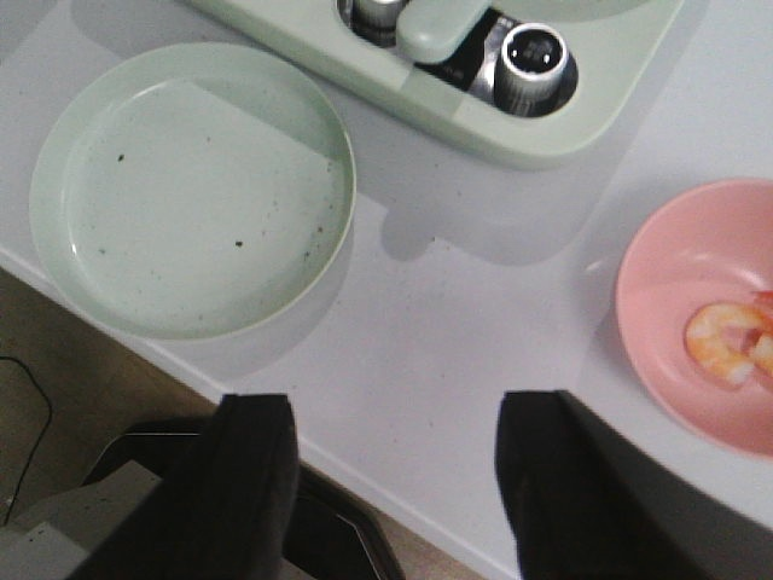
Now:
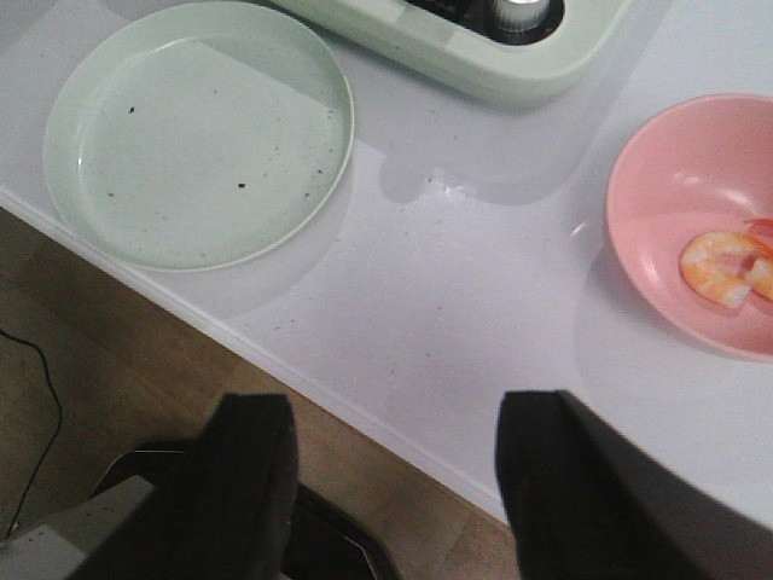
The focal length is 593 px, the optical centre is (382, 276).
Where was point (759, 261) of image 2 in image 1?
[763, 338]
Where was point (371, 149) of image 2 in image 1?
[372, 202]
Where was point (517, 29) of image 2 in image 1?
[528, 100]
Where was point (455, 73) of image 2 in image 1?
[462, 138]
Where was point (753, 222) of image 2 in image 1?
[758, 294]
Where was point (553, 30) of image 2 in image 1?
[566, 102]
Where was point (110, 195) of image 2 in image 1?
[102, 251]
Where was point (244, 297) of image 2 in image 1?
[244, 363]
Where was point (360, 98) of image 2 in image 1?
[361, 147]
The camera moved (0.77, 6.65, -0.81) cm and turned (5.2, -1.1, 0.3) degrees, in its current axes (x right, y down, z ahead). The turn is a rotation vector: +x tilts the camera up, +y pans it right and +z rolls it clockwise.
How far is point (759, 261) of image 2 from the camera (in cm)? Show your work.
Match in image 1: (763, 338)
Lens distortion: small
With the camera's turn undone = (763, 338) rotated by (-5.2, 1.1, -0.3) degrees = (785, 392)
Shift in y = 392 - 261 = 131 px
Pixels from centre = 392 - 276 = 116 px
Depth = (focal length * move down - pixels from centre * move ahead) / shift = (593 * 6.65 - 116 * (-0.81)) / 131 = (3943.45 - (-93.96)) / 131 = 4037.41 / 131 = 30.8 cm
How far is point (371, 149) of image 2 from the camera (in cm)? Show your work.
Match in image 1: (372, 202)
Lens distortion: small
With the camera's turn undone = (372, 202) rotated by (-5.2, 1.1, -0.3) degrees = (383, 256)
Shift in y = 256 - 149 = 107 px
Pixels from centre = 256 - 276 = -20 px
Depth = (focal length * move down - pixels from centre * move ahead) / shift = (593 * 6.65 - (-20) * (-0.81)) / 107 = (3943.45 - 16.2) / 107 = 3927.25 / 107 = 36.7 cm
